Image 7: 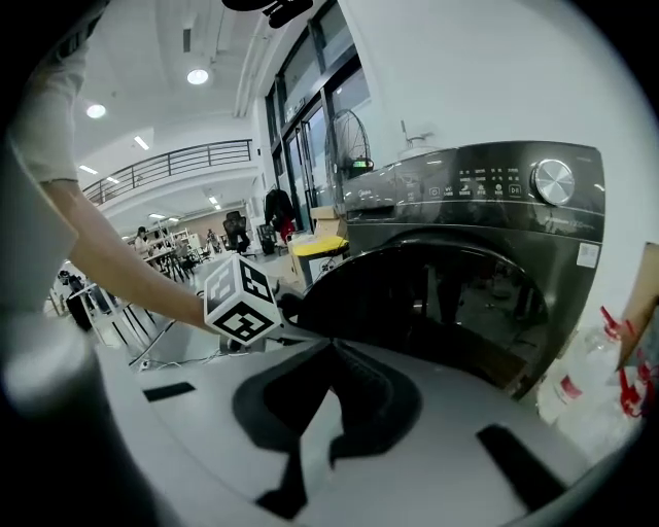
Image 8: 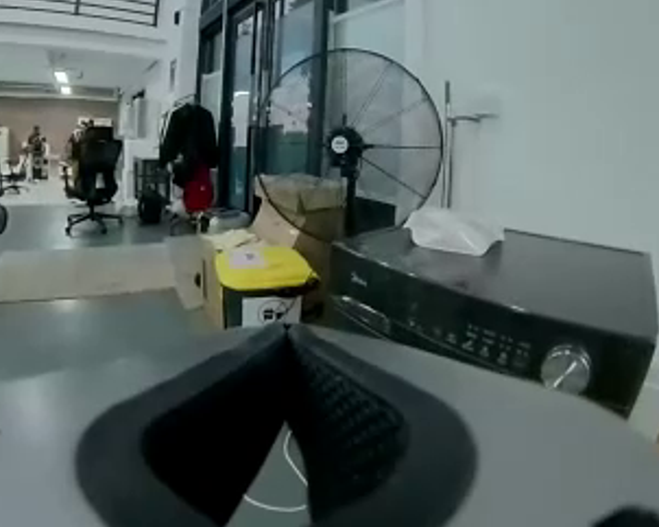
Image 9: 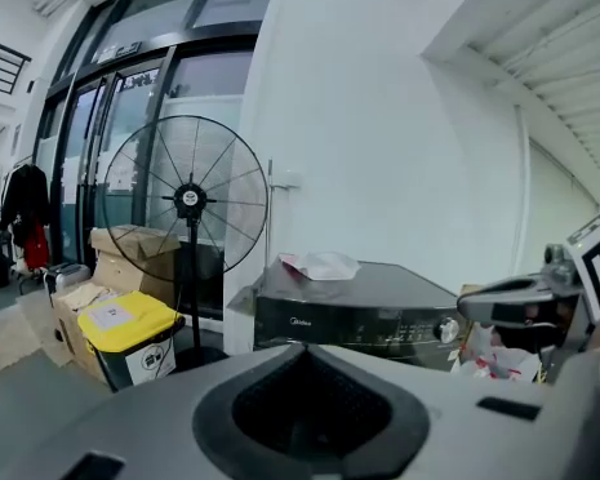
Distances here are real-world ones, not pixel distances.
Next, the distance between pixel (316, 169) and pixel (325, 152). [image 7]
0.40 m
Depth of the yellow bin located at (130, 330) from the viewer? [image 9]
0.58 m
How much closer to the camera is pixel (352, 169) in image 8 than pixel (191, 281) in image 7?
1.34 m
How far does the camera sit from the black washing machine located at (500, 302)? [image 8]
0.48 m
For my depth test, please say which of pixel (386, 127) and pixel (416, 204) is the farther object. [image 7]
Pixel (386, 127)
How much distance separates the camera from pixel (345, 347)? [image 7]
0.09 m
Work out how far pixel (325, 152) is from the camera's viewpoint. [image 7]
2.06 m
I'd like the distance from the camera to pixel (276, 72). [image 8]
2.55 m
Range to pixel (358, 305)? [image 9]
0.41 m
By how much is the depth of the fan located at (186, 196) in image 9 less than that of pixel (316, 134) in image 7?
1.29 m
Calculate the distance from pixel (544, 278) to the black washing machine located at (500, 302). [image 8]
0.15 m
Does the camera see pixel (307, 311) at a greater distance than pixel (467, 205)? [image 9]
No
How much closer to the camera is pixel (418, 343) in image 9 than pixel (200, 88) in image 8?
3.38 m
